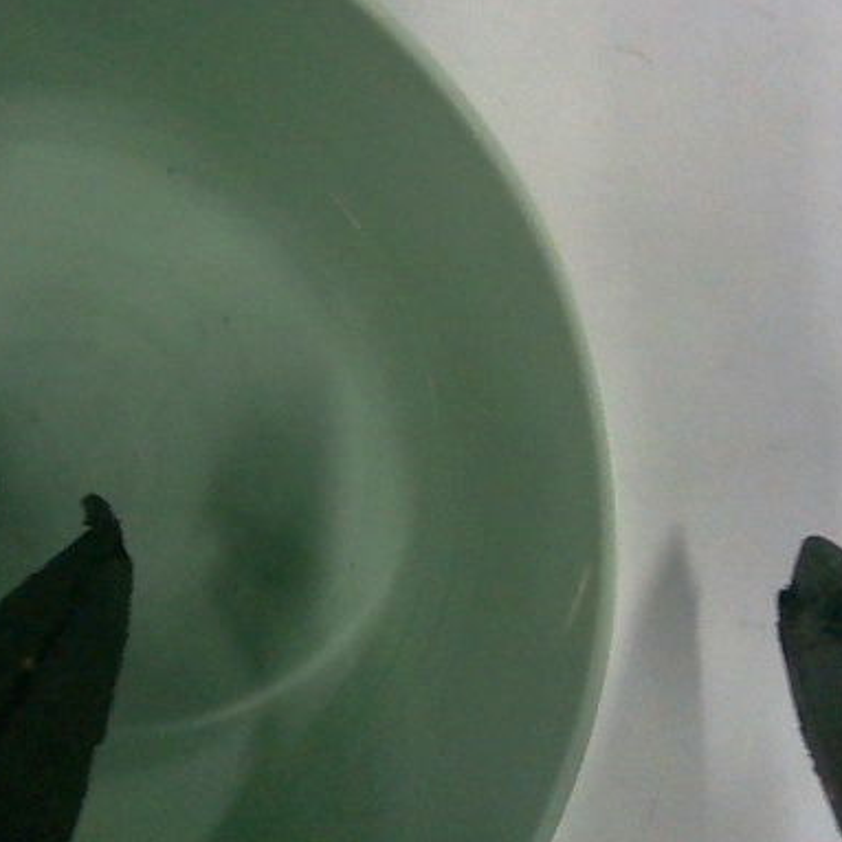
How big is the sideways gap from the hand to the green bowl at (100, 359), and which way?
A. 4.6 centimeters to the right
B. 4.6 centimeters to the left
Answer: B
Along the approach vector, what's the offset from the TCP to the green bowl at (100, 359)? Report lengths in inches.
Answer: 0.8 inches.
